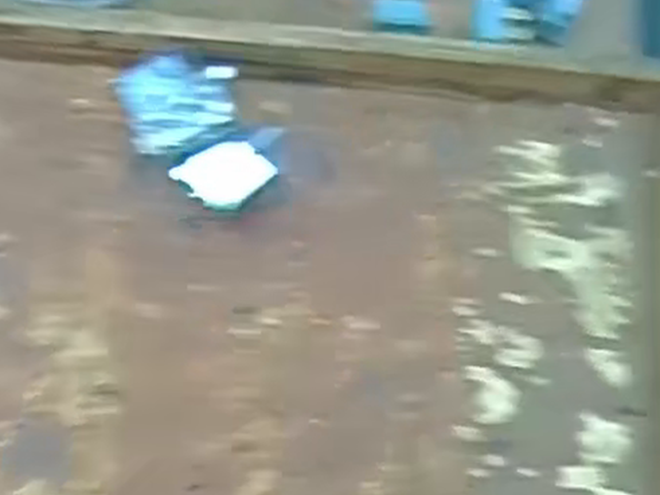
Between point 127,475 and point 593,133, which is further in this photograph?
point 593,133

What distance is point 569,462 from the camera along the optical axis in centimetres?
45.8

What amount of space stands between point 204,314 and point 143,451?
7.0cm

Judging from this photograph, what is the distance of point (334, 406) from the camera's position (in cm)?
46.6

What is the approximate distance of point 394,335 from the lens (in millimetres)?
476

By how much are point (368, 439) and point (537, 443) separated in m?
0.08

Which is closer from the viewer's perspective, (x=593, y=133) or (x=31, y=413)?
(x=31, y=413)

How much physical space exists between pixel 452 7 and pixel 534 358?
0.782 ft

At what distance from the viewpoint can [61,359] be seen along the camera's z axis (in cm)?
46.5

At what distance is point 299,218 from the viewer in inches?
18.90

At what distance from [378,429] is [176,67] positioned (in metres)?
0.20

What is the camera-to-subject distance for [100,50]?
0.50m

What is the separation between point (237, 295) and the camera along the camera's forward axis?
47.4 cm

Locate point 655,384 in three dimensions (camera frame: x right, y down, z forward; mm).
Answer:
(153, 64, 458)

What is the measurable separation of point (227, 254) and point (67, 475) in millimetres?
126

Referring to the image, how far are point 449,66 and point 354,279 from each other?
11.9 cm

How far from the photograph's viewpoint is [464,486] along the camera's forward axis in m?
0.46

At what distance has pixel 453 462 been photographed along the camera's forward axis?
0.46 m

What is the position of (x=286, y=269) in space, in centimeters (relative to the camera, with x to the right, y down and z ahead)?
(-2.1, 1.1, 47.7)

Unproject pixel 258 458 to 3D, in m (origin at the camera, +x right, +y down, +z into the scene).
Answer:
(-0.033, 0.098, 0.455)
